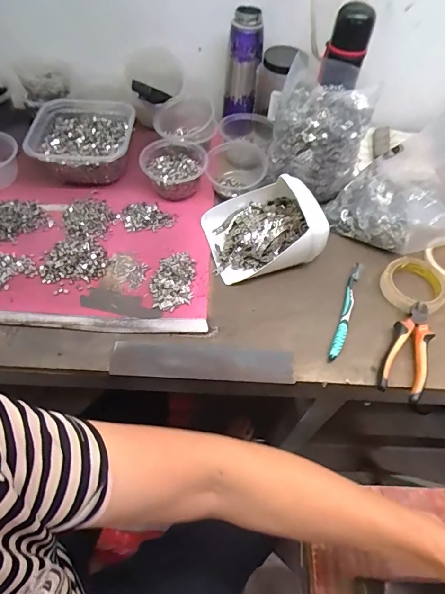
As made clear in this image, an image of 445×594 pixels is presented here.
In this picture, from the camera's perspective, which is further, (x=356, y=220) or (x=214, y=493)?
(x=356, y=220)

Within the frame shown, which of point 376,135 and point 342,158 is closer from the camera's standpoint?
point 342,158

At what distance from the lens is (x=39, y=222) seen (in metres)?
0.628

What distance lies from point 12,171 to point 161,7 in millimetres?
380

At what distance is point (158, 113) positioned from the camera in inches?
28.32

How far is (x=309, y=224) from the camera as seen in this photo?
55.2 cm

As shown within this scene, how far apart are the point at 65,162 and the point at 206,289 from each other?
0.332 meters

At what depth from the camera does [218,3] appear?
72.6 centimetres

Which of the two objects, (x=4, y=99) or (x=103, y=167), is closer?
(x=103, y=167)

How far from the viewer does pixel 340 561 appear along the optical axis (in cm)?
42.4

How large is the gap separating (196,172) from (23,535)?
555 millimetres

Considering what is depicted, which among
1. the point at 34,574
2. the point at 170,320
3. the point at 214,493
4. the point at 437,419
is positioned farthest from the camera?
the point at 437,419

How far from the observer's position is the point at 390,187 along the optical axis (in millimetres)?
636

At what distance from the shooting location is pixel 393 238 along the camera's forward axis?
2.041ft

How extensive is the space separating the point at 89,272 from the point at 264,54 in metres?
0.523

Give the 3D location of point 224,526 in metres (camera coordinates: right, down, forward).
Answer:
(0.002, 0.338, 0.553)

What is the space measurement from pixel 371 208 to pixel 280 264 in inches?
7.37

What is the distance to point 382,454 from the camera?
100.5 cm

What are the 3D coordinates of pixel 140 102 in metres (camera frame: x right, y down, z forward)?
(-0.155, -0.368, 0.709)

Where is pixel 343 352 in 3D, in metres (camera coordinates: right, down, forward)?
(0.171, 0.079, 0.532)

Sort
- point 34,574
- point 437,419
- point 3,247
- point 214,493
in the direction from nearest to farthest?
1. point 34,574
2. point 214,493
3. point 3,247
4. point 437,419

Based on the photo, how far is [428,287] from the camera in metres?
0.611

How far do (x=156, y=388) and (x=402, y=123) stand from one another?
0.775 meters
